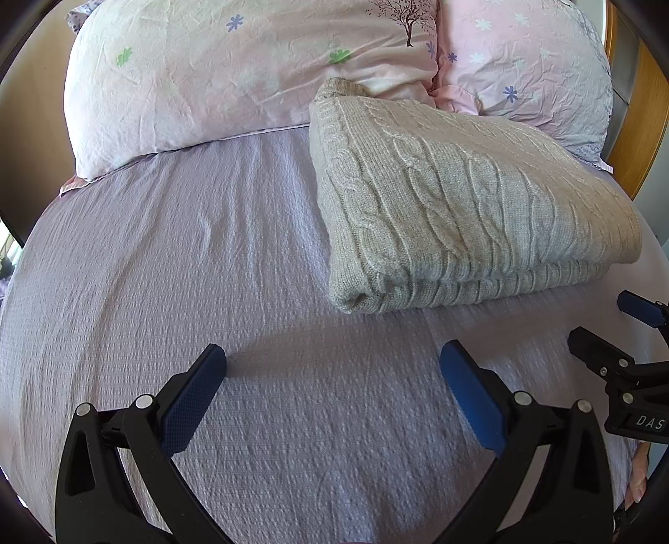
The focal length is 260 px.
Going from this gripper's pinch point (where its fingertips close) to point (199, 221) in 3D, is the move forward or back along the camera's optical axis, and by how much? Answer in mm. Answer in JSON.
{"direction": "forward", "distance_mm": 29}

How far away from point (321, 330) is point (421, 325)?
0.05m

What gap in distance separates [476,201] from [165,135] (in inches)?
11.27

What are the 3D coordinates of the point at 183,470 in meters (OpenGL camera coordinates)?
(-0.066, -0.087, -0.073)

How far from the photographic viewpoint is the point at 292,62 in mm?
183

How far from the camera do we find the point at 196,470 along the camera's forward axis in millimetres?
74

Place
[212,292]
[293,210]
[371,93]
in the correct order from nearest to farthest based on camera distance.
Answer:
[212,292]
[293,210]
[371,93]

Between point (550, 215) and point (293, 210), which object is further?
point (293, 210)

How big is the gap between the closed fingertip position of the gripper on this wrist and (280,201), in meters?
0.10

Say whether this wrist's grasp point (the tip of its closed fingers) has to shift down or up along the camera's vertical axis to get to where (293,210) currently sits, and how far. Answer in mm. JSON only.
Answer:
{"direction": "up", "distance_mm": 75}

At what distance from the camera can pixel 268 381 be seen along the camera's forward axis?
0.10 m

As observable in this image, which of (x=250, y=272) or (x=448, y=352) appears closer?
(x=448, y=352)

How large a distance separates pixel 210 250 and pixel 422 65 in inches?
11.82

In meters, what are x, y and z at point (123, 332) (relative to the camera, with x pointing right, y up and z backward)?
(-0.123, -0.035, -0.110)

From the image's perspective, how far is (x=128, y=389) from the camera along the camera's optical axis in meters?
0.09

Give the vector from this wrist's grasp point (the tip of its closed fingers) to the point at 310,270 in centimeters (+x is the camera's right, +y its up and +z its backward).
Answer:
(-1.2, 3.6, -0.5)

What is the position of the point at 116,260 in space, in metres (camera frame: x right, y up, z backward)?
(-0.163, 0.009, -0.141)

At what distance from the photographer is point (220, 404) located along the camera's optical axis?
0.308ft

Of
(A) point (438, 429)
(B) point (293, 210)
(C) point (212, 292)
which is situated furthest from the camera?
(B) point (293, 210)

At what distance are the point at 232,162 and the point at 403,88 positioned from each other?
0.19m

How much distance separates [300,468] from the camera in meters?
0.08

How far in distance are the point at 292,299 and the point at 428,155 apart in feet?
0.29

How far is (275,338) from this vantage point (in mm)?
113

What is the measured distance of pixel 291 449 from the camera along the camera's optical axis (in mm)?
84

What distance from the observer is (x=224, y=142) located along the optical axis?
0.23 m

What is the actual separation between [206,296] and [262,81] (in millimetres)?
204

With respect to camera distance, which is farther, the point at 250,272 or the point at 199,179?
the point at 199,179
